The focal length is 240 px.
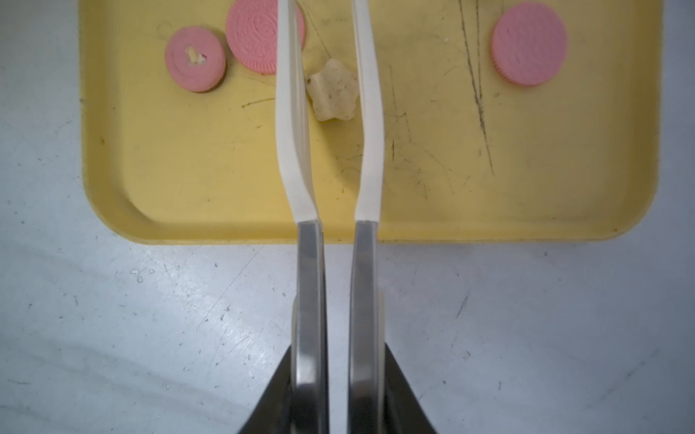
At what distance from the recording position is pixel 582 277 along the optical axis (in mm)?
149

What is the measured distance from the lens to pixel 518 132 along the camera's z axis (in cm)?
14.3

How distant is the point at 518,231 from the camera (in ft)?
0.468

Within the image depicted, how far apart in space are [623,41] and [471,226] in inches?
5.39

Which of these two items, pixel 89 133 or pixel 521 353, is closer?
pixel 89 133

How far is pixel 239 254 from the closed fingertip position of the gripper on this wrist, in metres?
0.078

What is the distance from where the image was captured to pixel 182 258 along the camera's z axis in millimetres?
137

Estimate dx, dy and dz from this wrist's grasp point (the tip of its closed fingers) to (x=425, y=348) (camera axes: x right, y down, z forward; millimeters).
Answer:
(51, 22, 49)

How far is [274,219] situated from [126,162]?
8.5 centimetres

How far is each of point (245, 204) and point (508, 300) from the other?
0.537ft

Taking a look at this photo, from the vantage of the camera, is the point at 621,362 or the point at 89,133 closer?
the point at 89,133

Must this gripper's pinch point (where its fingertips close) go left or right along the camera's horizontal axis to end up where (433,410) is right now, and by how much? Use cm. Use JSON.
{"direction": "right", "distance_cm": 5.6}

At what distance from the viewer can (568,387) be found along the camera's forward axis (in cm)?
14.9

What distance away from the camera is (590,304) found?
149mm

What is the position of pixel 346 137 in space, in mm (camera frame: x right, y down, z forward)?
(5, -42, 138)

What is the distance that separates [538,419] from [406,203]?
14.9cm

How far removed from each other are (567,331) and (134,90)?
283 millimetres

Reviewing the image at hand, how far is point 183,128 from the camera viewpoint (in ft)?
0.439

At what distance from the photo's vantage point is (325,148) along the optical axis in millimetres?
137

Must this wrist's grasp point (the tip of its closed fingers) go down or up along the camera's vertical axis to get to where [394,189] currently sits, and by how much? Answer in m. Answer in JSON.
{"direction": "up", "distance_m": 0.065}

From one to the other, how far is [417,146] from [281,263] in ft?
0.328

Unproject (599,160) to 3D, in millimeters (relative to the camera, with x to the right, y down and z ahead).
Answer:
(156, -32, 145)

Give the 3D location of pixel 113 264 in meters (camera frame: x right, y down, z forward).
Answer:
(-0.126, 0.025, 0.136)

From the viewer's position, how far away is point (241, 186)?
13.6cm
